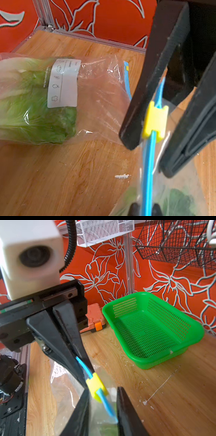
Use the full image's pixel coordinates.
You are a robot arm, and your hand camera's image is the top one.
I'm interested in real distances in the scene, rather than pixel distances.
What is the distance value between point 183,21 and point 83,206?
35.1 cm

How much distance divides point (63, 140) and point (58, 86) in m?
0.101

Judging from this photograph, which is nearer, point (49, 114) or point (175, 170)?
point (175, 170)

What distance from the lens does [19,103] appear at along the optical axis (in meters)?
0.408

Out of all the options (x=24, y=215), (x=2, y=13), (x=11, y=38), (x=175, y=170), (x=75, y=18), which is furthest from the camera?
(x=75, y=18)

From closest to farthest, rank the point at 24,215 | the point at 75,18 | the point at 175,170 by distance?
the point at 175,170 < the point at 24,215 < the point at 75,18

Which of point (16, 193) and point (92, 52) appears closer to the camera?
point (16, 193)

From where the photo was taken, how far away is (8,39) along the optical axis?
2.195 feet

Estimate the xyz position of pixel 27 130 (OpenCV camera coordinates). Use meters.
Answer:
(-0.141, 0.038, 0.404)

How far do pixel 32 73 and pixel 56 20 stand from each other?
0.427 m

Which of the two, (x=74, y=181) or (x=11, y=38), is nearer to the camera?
(x=74, y=181)

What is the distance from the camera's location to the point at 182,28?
11.8cm

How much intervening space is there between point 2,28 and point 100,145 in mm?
449

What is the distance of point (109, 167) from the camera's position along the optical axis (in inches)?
16.43

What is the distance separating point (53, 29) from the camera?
758 mm

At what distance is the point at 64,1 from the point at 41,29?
123 mm

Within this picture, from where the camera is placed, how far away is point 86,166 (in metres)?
0.424

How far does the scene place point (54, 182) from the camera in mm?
412

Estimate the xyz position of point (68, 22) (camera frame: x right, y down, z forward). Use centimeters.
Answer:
(-13.8, -29.6, 77.5)

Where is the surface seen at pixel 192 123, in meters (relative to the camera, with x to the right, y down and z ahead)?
(0.042, 0.007, 0.093)

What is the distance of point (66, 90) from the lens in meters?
0.415

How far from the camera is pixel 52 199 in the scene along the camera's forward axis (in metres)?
0.394

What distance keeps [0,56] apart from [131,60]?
1.079 ft
